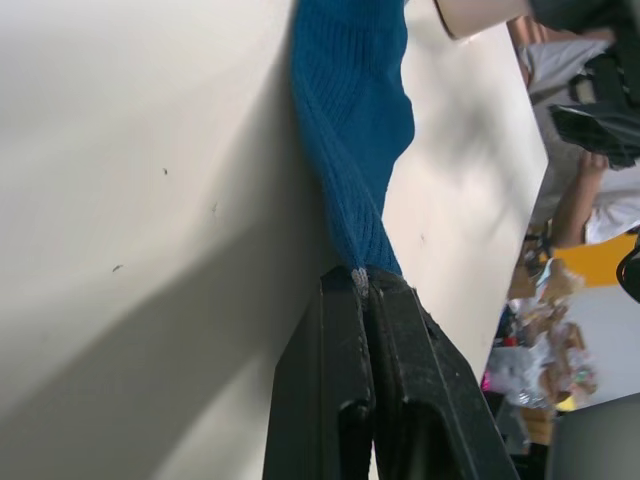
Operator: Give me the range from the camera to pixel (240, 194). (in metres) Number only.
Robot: 0.125
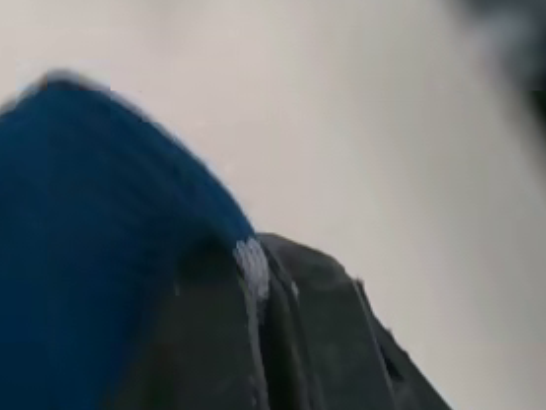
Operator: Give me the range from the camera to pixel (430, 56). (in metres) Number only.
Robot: 0.290
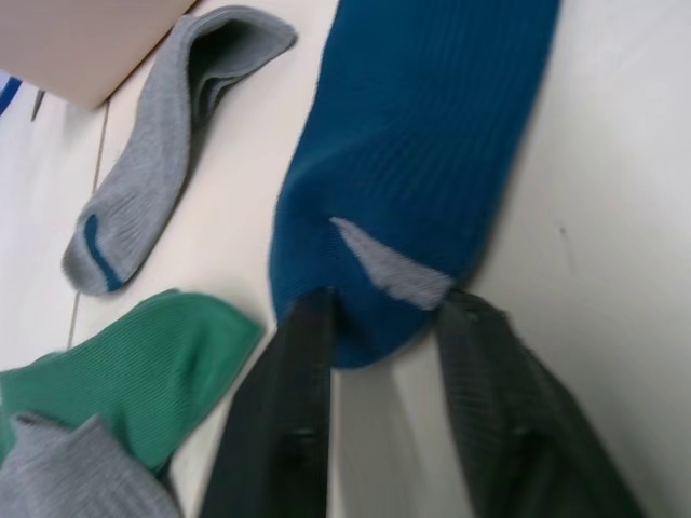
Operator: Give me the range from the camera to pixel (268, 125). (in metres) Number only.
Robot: 0.166
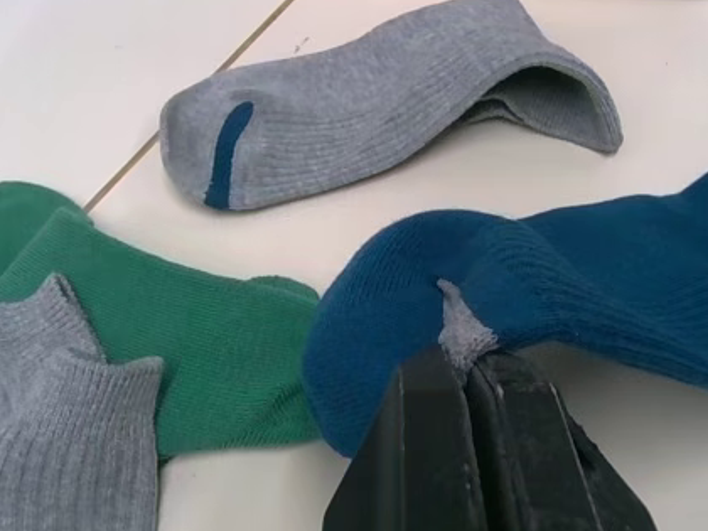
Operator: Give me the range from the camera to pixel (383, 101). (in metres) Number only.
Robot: 0.238
